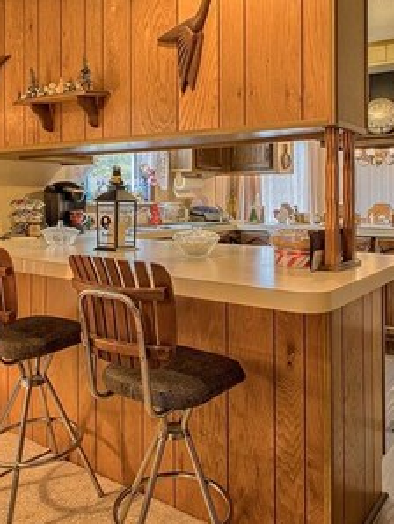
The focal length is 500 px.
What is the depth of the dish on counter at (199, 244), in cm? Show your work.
Edges: (172, 240), (219, 240)
Real span ≈ 19.7 cm
Span in the image = 219 - 172 = 47 px
Distance from the camera = focal length · real span / span in the image = 500 · 19.7 / 47 = 209.6 cm
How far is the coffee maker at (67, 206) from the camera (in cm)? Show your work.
Edges: (64, 180), (64, 225)
Real span ≈ 29.5 cm
Span in the image = 225 - 180 = 45 px
Distance from the camera = focal length · real span / span in the image = 500 · 29.5 / 45 = 327.8 cm
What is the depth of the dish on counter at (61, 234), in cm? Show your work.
Edges: (41, 232), (79, 234)
Real span ≈ 19.5 cm
Span in the image = √((79 - 41)² + (234 - 232)²) = 38 px
Distance from the camera = focal length · real span / span in the image = 500 · 19.5 / 38 = 256.6 cm
